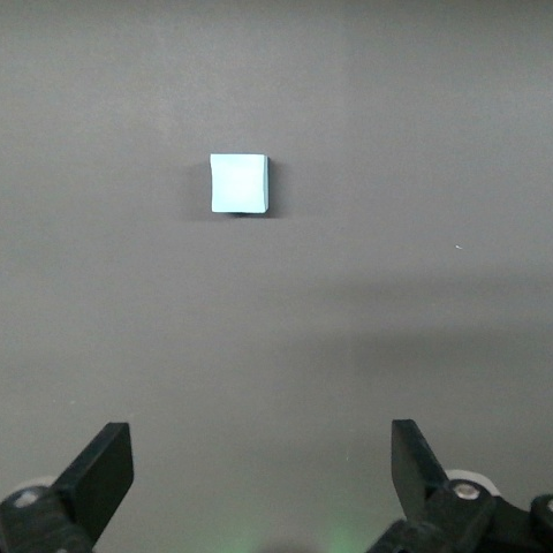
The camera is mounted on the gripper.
| the blue block vertical displacement from end effector boresight, wrist camera | Up 149 mm. |
| forward distance from fingertips along the approach axis to the blue block | 326 mm. |
| lateral correction for the blue block | Left. |
